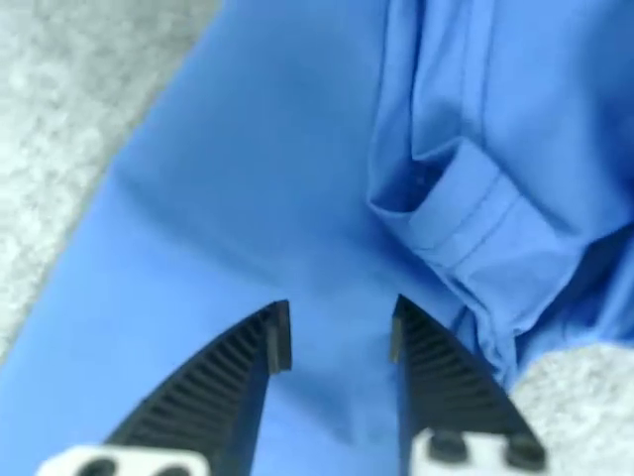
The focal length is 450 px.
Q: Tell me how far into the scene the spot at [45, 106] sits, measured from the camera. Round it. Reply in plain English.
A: About 12cm.
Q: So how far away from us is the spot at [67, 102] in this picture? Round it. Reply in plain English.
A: 12cm from the camera.
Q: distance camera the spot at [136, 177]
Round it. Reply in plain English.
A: About 13cm.
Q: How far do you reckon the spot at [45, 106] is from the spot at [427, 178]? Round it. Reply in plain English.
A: roughly 11cm
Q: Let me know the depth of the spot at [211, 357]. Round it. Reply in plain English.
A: Close to 10cm.
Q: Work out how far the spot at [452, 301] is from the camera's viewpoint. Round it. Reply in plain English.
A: Depth: 14cm.
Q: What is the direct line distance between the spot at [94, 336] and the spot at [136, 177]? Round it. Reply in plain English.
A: Looks like 6cm.
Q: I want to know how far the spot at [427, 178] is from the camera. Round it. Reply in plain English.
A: About 12cm from the camera.
